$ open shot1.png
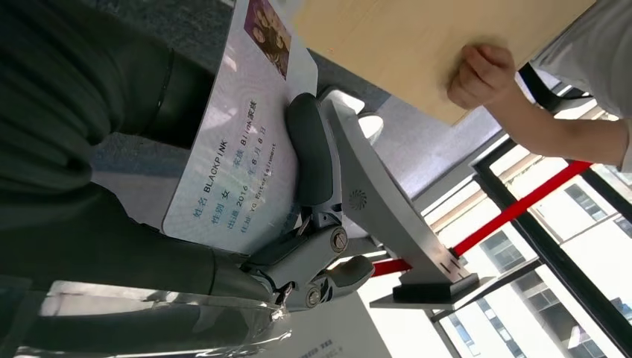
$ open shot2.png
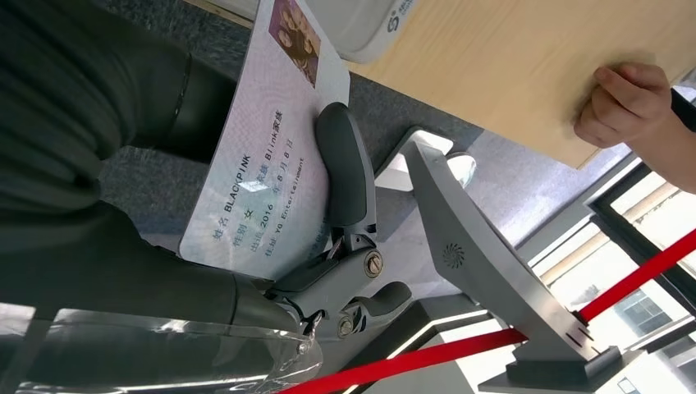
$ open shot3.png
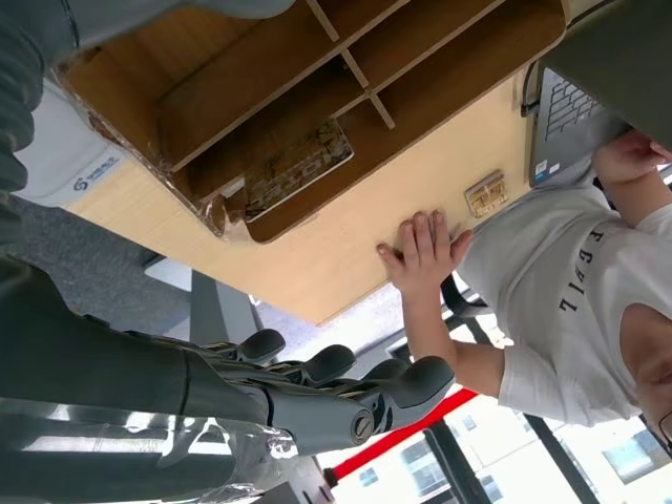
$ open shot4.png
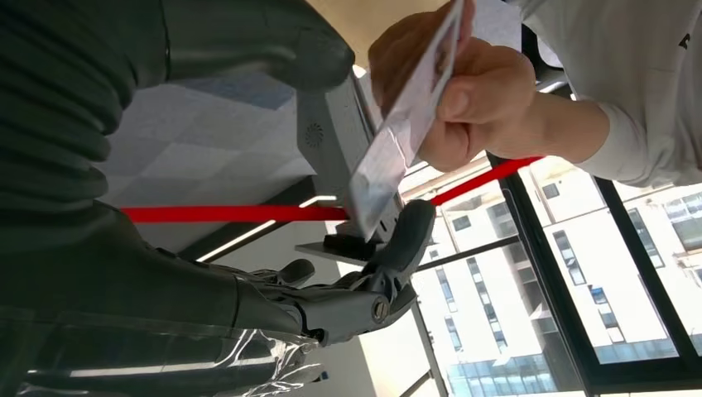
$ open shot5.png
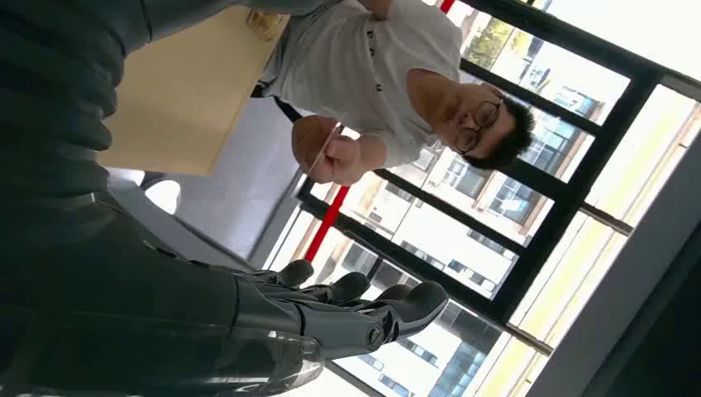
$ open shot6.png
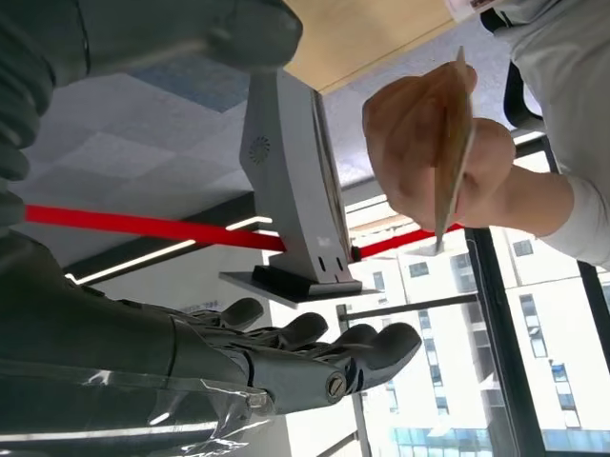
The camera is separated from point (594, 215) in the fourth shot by 10.2 feet.
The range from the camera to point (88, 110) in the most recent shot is 6.3 feet.
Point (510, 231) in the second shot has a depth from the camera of 10.0 feet.
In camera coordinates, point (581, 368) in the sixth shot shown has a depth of 9.8 feet.
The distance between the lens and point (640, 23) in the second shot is 1.2 feet.
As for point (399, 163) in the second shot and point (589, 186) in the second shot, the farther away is point (589, 186) in the second shot.
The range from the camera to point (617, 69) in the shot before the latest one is 10.1 feet.
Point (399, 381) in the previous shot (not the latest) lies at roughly 12.7 feet from the camera.
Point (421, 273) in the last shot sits 12.7 feet from the camera.
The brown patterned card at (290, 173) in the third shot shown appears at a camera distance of 0.7 feet.
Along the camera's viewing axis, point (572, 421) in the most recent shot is 9.7 feet out.
